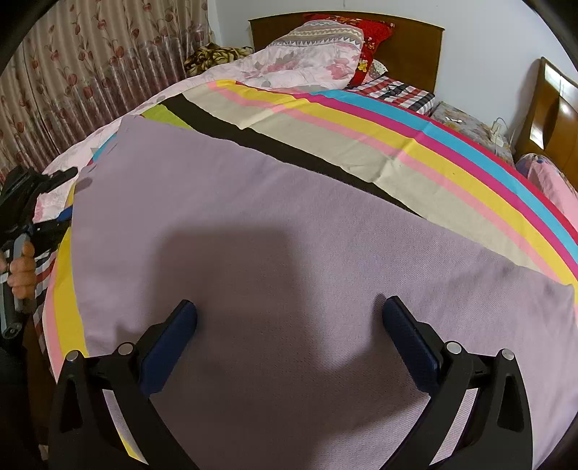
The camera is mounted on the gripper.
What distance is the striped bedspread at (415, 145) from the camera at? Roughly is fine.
approximately 9 inches
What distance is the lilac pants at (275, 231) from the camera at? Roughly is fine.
approximately 5 inches
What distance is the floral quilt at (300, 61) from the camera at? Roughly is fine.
approximately 32 inches
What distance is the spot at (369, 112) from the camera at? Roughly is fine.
approximately 11 inches
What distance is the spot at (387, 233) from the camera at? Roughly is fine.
approximately 5 inches
